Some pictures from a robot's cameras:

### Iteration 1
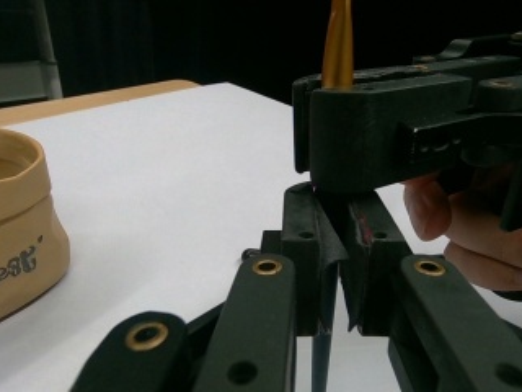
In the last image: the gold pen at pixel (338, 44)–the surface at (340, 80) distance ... 0.9 centimeters

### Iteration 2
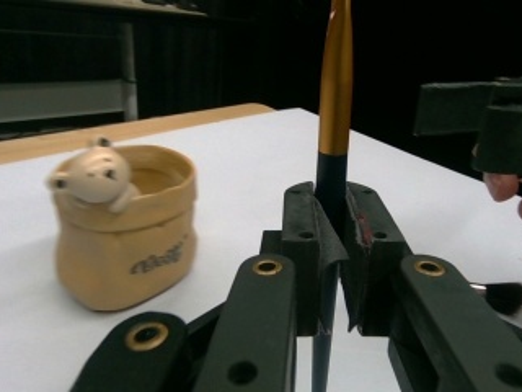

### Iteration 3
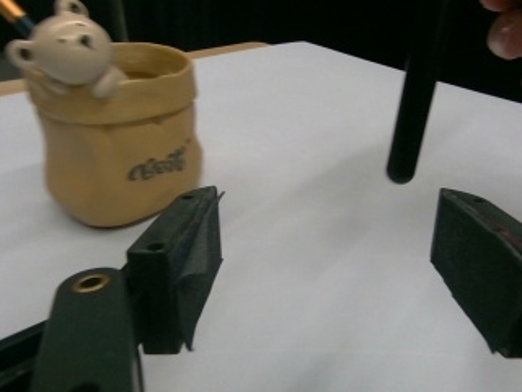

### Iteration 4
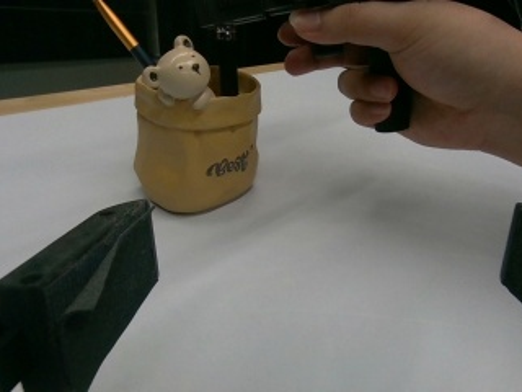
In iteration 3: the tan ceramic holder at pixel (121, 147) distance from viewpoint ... 17.2 centimeters
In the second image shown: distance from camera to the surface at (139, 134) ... 49.9 centimeters
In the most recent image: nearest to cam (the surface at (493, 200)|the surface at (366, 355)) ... the surface at (366, 355)
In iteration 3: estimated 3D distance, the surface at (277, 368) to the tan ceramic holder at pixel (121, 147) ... 12.0 centimeters
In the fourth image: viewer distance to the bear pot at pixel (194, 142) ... 21.1 centimeters
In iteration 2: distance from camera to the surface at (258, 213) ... 33.4 centimeters
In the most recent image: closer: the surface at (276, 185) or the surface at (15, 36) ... the surface at (276, 185)
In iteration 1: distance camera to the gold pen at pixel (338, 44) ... 8.6 centimeters
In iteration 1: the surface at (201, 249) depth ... 25.4 centimeters
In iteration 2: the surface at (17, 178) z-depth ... 33.4 centimeters
